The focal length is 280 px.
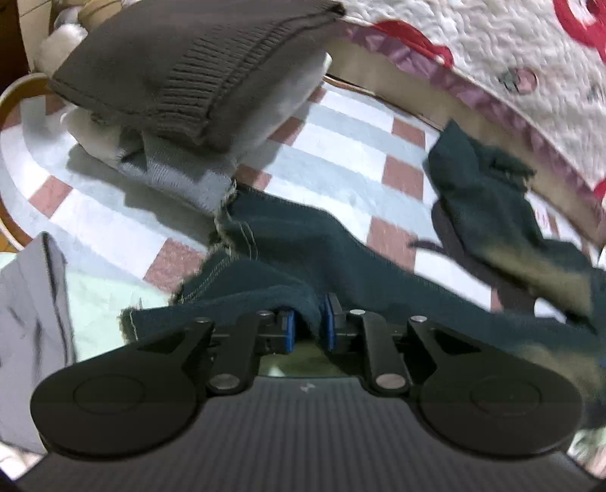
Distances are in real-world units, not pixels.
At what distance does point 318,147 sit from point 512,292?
374mm

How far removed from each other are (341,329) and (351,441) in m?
0.055

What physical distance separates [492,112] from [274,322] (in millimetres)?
589

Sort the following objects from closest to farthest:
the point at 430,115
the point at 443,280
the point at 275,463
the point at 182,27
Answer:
the point at 275,463
the point at 182,27
the point at 443,280
the point at 430,115

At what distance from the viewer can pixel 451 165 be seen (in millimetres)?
395

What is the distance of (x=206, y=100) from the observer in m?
0.193

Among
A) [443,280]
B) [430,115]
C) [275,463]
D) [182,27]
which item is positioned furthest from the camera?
[430,115]

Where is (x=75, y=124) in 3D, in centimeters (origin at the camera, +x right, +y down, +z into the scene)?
(-29.1, -13.8, 24.9)

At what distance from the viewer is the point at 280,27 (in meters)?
0.238

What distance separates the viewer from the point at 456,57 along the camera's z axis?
1.306 feet

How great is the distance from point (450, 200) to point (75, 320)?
49.8 centimetres

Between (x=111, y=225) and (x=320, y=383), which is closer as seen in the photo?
(x=320, y=383)

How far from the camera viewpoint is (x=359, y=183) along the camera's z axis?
15.05 inches

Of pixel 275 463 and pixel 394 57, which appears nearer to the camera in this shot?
pixel 275 463

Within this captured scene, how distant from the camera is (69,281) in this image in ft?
0.677

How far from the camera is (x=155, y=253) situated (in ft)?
0.886

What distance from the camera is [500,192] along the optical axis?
377 millimetres

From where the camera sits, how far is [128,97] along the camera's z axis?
197 millimetres

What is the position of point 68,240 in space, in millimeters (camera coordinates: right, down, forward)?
(-274, 7, 243)

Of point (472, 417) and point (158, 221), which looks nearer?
point (472, 417)

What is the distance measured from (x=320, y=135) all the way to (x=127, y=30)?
31.2cm

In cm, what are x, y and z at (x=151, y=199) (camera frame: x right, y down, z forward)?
(-18.2, -4.1, 29.8)

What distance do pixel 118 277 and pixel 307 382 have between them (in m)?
0.266
